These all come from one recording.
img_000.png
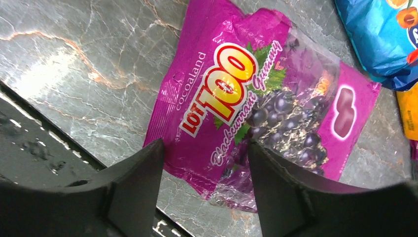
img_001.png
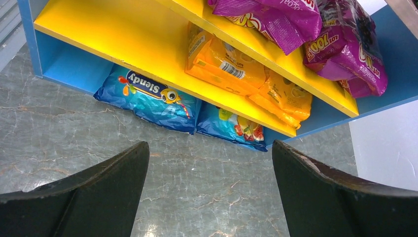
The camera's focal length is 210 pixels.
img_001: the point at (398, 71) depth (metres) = 0.34
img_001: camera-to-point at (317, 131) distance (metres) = 0.44
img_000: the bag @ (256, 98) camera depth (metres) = 0.14
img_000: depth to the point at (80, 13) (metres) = 0.15
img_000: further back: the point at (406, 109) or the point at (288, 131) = point at (406, 109)
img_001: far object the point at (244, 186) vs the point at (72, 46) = point at (244, 186)
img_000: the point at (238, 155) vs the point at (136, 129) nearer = point at (238, 155)
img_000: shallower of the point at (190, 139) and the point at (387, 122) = point at (190, 139)
